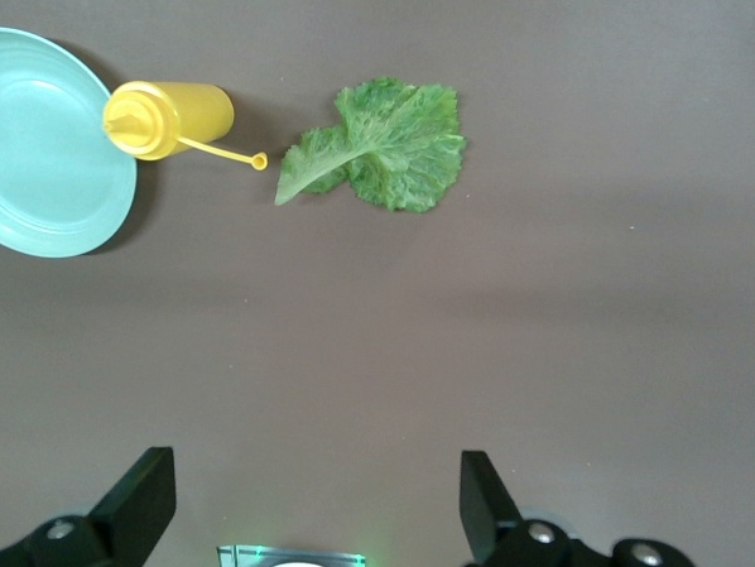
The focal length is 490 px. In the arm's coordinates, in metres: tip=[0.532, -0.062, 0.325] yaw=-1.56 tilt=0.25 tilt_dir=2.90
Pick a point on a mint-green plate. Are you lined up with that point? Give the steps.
Mint-green plate: pixel (38, 177)
Going straight down, the gripper lands at: (360, 226)
Offset right in the picture ≈ -0.305 m
Offset up in the picture ≈ 0.050 m
Picture right, in the arm's axes = (cos(yaw), sin(yaw)) = (cos(-1.56), sin(-1.56)) = (0.011, -1.000)
Picture up, in the arm's axes = (-sin(yaw), cos(yaw)) = (1.000, 0.011)
Move = offset right × picture right + offset up × picture up = -0.305 × (0.011, -1.000) + 0.050 × (1.000, 0.011) = (0.047, 0.306) m
Target = tip + move = (0.532, -0.062) + (0.047, 0.306) = (0.579, 0.244) m
Length of the move = √(0.047² + 0.306²) = 0.310 m
Lined up (within 0.02 m)? 0.310 ≥ 0.02, so no
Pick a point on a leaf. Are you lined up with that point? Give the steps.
Leaf: pixel (397, 145)
Going straight down, the gripper lands at: (360, 226)
Offset right in the picture ≈ 0.033 m
Offset up in the picture ≈ 0.076 m
Picture right, in the arm's axes = (cos(yaw), sin(yaw)) = (cos(-1.56), sin(-1.56)) = (0.011, -1.000)
Picture up, in the arm's axes = (-sin(yaw), cos(yaw)) = (1.000, 0.011)
Move = offset right × picture right + offset up × picture up = 0.033 × (0.011, -1.000) + 0.076 × (1.000, 0.011) = (0.076, -0.032) m
Target = tip + move = (0.532, -0.062) + (0.076, -0.032) = (0.608, -0.094) m
Length of the move = √(0.076² + (-0.032)²) = 0.082 m
Lined up (within 0.02 m)? 0.082 ≥ 0.02, so no
